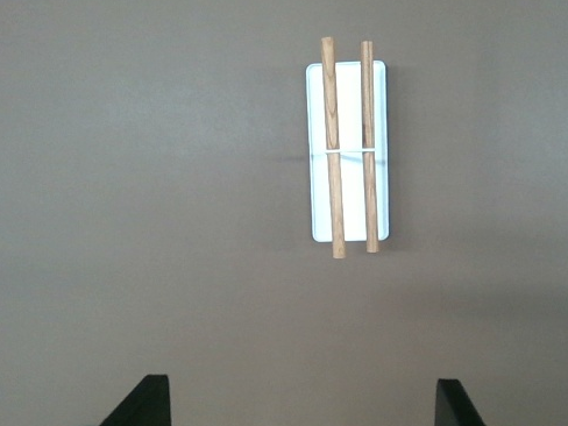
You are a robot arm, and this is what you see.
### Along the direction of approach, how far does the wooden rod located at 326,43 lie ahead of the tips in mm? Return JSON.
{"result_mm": 339}

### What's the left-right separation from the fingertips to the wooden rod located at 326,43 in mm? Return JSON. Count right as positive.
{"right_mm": 4}

